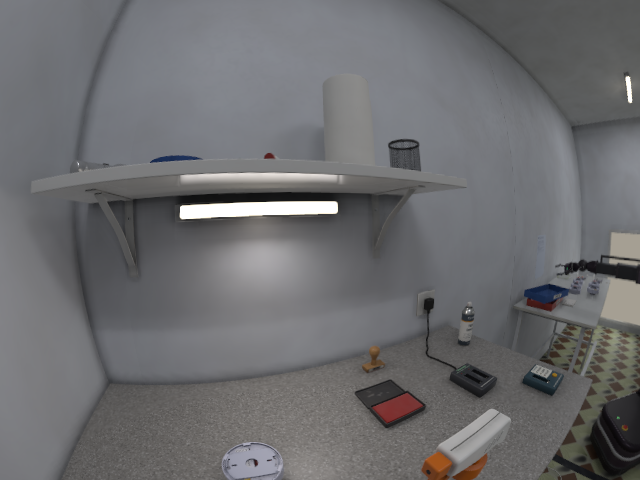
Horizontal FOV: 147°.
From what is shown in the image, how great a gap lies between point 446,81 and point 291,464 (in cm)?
132.7

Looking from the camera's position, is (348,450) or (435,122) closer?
(348,450)

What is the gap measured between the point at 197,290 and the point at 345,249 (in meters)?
0.403

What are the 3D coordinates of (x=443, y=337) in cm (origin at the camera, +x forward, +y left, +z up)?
(77.5, -44.5, -35.1)

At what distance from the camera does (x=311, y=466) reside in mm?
312

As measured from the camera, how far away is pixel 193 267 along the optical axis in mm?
541

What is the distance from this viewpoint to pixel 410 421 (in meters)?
0.408

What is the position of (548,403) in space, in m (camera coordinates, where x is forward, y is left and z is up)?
(0.313, -0.536, -0.383)

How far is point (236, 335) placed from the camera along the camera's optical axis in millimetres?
586

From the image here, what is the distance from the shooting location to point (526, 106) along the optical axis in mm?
1158

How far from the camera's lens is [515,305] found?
1.068 metres

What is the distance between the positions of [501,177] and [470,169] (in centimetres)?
29.4

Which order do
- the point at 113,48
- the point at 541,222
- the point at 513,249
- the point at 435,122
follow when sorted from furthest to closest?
the point at 541,222, the point at 513,249, the point at 435,122, the point at 113,48

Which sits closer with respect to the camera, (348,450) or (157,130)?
(348,450)

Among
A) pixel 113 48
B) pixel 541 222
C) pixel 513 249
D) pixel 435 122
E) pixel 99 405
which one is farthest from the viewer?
pixel 541 222

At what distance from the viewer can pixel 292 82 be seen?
59.6 centimetres

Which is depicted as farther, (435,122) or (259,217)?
(435,122)

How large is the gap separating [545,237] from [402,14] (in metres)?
1.681

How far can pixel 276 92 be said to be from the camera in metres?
0.583

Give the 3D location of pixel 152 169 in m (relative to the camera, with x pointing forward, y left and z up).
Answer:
(0.294, 0.242, 0.102)

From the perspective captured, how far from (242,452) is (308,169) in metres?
0.490

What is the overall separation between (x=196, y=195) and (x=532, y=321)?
2121 millimetres

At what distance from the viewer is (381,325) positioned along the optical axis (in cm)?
74.6
